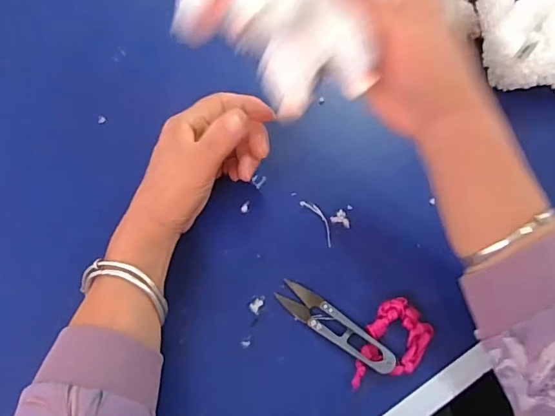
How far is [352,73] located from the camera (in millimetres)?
286

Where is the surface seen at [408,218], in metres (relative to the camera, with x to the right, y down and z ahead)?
(0.114, 0.009, 0.405)

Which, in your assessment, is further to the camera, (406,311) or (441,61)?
(406,311)

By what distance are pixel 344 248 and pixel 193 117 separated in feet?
0.54

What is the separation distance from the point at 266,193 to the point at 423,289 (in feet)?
0.51

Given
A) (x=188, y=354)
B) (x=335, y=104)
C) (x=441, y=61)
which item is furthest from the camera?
(x=335, y=104)

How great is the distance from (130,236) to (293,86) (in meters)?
0.17

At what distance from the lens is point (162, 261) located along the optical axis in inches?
14.13

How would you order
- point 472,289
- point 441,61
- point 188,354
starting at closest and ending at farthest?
point 441,61
point 472,289
point 188,354

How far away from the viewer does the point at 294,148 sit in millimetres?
426

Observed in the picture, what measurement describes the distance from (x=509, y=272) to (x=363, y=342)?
11.7 centimetres

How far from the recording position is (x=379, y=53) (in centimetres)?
28.2

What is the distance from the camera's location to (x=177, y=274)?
0.39 meters

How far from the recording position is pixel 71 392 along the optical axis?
29.5cm

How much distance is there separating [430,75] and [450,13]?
0.20 m

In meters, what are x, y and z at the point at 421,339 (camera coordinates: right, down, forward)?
(0.109, 0.099, 0.353)

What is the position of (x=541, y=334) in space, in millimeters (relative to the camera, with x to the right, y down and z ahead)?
(165, 79, 293)

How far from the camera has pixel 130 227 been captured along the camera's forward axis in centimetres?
35.6

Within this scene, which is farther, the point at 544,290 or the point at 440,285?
the point at 440,285

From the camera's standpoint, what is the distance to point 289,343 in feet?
1.19

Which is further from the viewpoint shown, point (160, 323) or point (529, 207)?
point (160, 323)

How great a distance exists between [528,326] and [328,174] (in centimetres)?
20.0

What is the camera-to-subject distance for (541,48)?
40.3cm
